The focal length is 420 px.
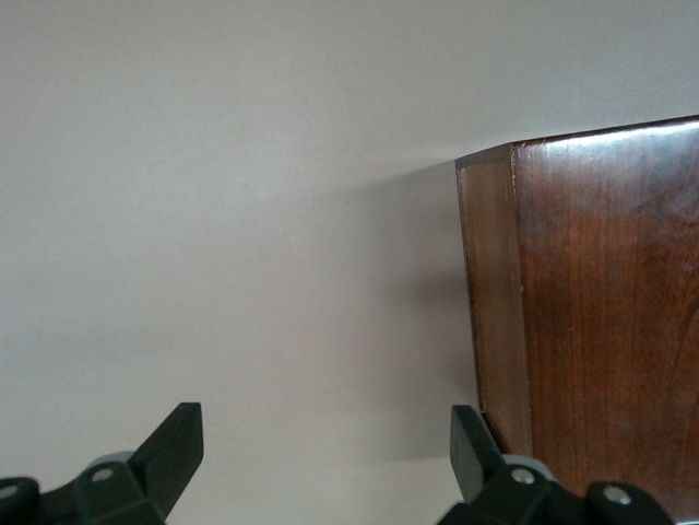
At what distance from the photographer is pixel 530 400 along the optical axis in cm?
35.5

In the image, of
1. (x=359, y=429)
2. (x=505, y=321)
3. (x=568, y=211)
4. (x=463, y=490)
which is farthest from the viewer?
(x=359, y=429)

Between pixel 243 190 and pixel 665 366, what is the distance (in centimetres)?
47.9

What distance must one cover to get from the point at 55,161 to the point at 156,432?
1.847ft

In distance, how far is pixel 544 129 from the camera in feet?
1.682

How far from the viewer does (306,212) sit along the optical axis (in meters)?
0.544

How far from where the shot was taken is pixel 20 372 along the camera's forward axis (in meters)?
0.604

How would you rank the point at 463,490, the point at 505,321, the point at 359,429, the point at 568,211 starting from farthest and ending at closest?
the point at 359,429, the point at 505,321, the point at 568,211, the point at 463,490

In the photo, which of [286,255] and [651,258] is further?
[286,255]

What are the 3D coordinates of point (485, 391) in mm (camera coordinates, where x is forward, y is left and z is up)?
(543, -171, -159)

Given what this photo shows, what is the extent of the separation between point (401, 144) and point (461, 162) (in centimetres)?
7.8

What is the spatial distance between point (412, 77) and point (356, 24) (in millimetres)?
90

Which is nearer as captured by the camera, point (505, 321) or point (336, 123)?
point (505, 321)

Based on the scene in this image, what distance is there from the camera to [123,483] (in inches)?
3.97

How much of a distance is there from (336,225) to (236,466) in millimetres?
384

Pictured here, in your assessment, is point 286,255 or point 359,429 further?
point 359,429

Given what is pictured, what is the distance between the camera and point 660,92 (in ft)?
1.637

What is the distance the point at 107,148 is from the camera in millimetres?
539

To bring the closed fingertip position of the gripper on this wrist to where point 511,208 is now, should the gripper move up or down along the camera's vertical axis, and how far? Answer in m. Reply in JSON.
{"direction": "up", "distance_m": 0.109}

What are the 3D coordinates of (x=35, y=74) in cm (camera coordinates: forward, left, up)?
(52.6, 39.7, 24.1)

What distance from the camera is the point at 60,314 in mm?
585

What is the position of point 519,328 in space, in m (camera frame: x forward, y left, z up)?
(0.355, -0.140, -0.052)

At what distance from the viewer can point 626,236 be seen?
32.5cm

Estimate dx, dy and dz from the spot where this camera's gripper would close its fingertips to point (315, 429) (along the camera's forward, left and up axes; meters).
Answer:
(0.437, 0.044, -0.168)

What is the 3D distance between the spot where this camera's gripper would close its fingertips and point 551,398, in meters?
0.263

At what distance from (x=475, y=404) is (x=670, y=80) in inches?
18.34

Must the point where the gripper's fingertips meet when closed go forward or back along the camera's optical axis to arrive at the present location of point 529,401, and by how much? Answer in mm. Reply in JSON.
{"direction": "forward", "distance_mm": 192}
